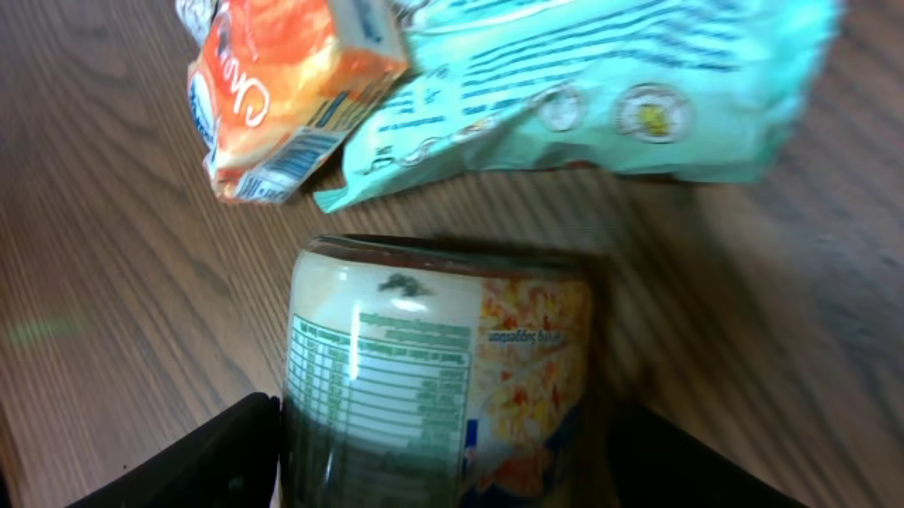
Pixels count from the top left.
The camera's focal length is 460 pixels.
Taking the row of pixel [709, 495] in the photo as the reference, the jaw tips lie above it.
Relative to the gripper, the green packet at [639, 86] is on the right.
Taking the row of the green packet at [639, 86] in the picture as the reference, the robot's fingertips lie below it.
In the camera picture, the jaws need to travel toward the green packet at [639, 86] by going up.
